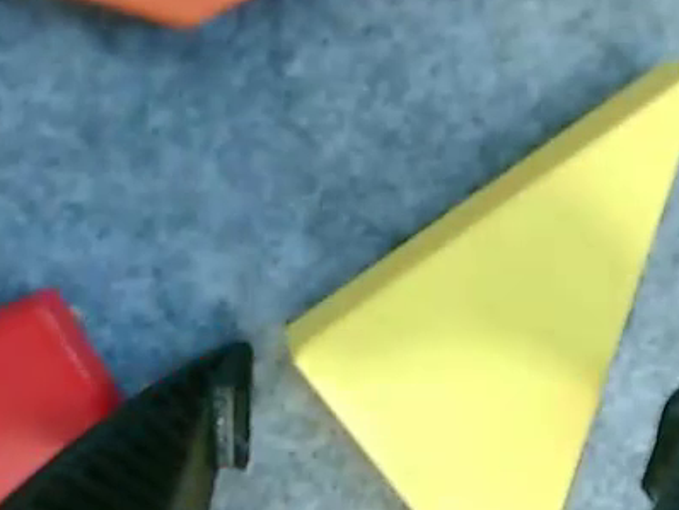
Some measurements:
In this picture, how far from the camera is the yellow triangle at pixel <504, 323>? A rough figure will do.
4 in.

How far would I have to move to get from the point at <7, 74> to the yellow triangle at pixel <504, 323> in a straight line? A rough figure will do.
3 in.

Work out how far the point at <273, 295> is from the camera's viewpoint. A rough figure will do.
4 in.

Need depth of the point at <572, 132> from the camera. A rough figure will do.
4 in.

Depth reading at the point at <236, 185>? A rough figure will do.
4 in.

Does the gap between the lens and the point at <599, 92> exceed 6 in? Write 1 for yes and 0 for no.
0

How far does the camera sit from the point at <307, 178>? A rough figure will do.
4 in.

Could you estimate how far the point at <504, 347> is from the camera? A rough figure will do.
5 in.

